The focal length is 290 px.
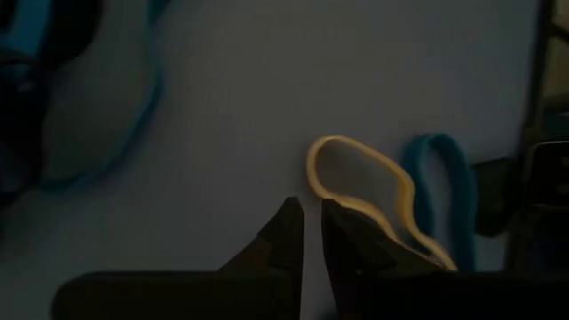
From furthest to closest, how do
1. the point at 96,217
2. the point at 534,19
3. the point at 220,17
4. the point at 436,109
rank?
1. the point at 534,19
2. the point at 436,109
3. the point at 220,17
4. the point at 96,217

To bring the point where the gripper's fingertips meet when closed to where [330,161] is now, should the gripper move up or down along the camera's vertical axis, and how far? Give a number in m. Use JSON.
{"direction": "up", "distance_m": 0.020}

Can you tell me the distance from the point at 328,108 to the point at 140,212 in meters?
0.114

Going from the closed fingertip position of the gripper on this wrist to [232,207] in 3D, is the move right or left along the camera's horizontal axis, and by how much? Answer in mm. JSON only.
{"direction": "left", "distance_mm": 38}

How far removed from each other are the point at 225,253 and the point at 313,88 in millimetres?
102

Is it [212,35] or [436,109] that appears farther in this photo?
[436,109]

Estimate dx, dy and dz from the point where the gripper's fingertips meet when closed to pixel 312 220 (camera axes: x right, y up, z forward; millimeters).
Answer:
(4, -13, 52)

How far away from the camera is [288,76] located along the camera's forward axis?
161 millimetres

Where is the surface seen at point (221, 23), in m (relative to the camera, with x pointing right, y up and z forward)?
(-0.034, 0.074, 0.152)

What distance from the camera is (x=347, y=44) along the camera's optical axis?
173 millimetres

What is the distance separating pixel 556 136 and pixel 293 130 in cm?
19.9

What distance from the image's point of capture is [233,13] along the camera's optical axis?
0.154m

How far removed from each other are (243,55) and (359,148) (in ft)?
0.271

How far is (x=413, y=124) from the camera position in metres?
0.185

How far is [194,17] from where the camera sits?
14.8 cm

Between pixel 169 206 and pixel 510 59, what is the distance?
0.843ft

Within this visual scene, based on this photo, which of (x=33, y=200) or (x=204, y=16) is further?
(x=204, y=16)

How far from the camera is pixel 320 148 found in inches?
6.37

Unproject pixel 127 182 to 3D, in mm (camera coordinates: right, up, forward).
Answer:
(-75, -9, 135)

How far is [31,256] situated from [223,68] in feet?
0.399

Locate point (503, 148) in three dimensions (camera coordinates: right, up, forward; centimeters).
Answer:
(15.7, 1.0, 20.6)

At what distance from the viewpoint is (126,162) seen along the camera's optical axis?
135mm

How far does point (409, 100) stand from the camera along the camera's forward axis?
0.184 meters

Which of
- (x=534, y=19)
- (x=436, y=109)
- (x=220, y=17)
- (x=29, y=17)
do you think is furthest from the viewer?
(x=534, y=19)

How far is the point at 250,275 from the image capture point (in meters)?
0.035

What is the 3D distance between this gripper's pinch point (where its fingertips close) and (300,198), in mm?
50

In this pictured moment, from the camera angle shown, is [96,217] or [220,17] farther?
[220,17]
